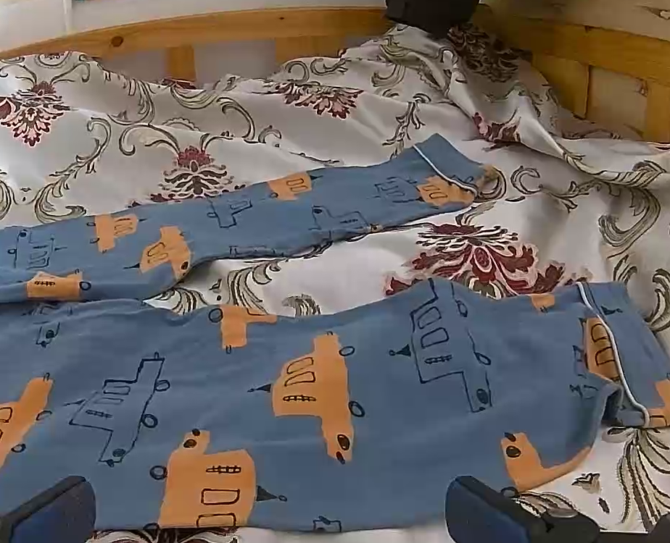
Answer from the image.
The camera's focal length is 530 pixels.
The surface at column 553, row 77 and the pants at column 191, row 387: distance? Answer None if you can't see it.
Best guess: 28.2 inches.

